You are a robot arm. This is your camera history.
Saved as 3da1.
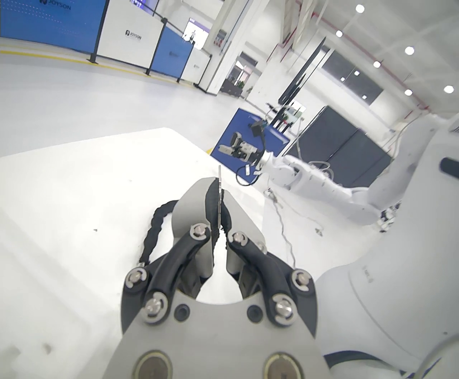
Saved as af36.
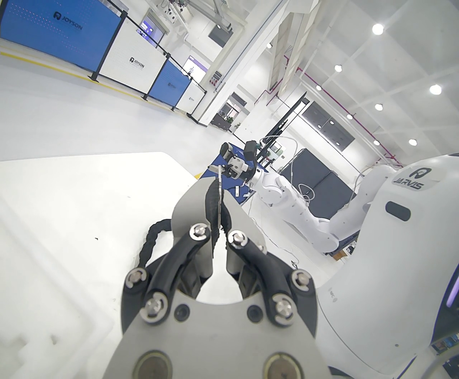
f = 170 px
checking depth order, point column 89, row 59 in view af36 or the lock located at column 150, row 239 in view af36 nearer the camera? the lock located at column 150, row 239 in view af36
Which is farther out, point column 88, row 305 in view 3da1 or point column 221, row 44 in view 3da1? point column 221, row 44 in view 3da1
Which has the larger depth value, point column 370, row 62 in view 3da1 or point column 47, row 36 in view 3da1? point column 370, row 62 in view 3da1
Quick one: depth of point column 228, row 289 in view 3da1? 0.4 meters
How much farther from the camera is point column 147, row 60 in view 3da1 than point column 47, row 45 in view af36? 1.7 meters
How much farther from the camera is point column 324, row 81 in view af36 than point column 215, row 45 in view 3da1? 1.1 meters
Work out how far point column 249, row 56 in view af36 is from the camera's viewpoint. 4.6 meters
